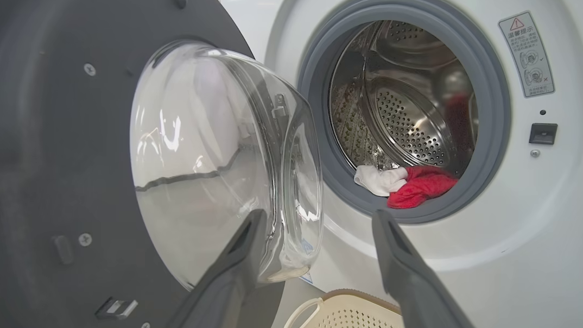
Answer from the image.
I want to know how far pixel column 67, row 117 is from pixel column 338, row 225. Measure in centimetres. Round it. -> 47cm
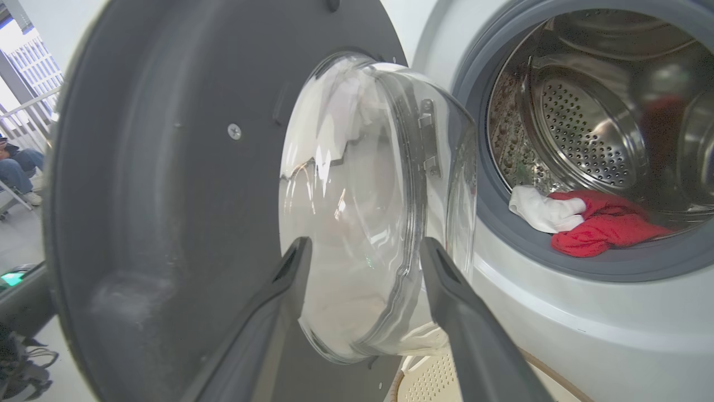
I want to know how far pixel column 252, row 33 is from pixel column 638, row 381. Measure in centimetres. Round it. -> 54cm
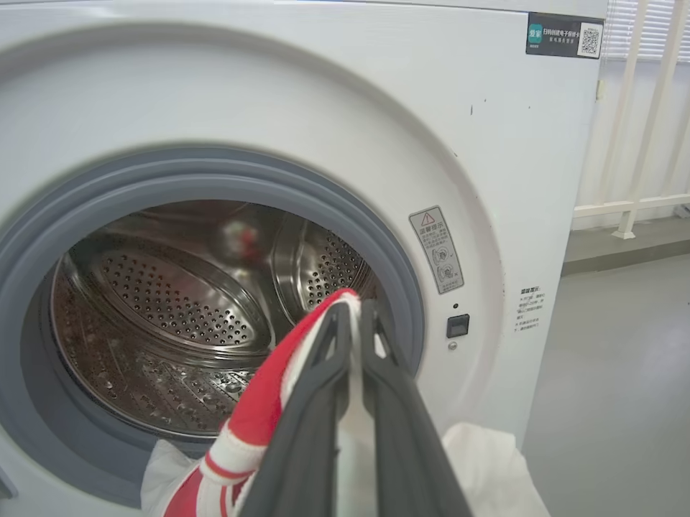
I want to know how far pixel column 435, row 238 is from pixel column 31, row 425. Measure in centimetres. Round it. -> 34cm
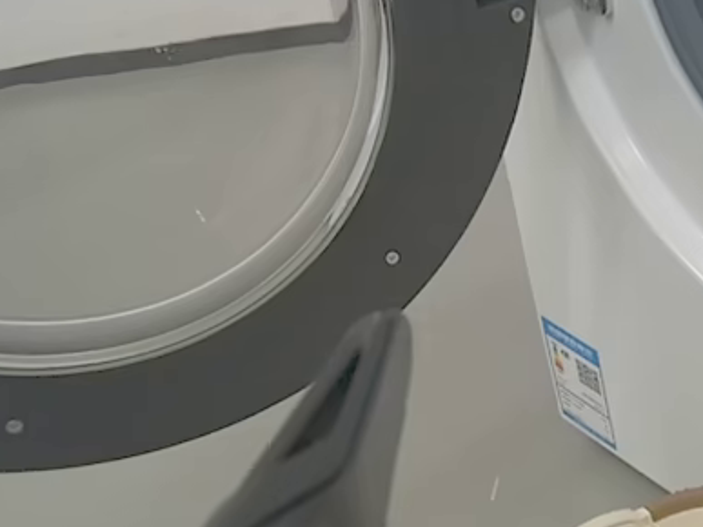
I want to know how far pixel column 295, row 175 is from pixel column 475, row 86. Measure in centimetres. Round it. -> 11cm
